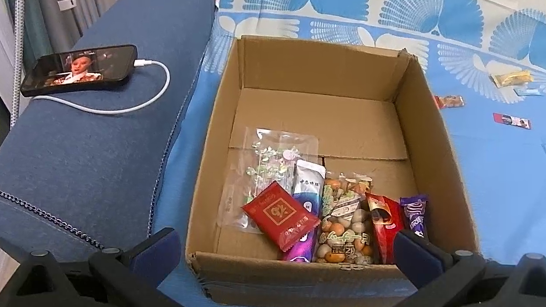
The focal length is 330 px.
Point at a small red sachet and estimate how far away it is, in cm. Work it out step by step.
Location: (279, 216)
Opposite edges: (263, 232), (295, 200)
Size in the image = √((295 - 263)² + (232 - 200)²) = 45 px
Physical size ≈ 5.3 cm
Distance = focal length × physical size / size in the image = 330 × 5.3 / 45 = 38.9 cm
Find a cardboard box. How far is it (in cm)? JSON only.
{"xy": [367, 103], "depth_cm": 54.5}
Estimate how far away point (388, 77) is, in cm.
50.9
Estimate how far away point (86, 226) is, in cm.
26.9
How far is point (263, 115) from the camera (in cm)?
50.5
